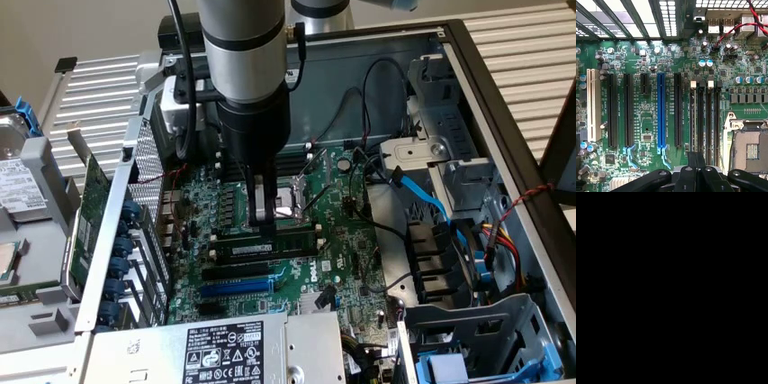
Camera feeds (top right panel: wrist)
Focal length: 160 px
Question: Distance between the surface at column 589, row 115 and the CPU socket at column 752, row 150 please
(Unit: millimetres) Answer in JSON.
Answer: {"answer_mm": 205}

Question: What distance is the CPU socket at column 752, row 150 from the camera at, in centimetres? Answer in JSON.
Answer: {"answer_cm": 19}

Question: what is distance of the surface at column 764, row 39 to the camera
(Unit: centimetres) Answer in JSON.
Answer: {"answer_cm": 17}

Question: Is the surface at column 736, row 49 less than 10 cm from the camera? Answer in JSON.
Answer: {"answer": false}

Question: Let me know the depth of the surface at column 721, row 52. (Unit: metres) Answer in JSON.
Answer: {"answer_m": 0.20}

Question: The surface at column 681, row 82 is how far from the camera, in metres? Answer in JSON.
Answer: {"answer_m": 0.20}

